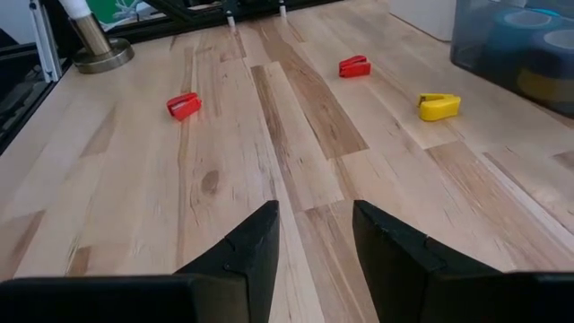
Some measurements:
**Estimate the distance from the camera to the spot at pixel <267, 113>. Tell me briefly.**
It's 34.3 centimetres away.

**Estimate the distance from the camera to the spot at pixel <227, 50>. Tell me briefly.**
It's 49.3 centimetres away.

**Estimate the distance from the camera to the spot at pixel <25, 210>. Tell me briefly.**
It's 27.3 centimetres away.

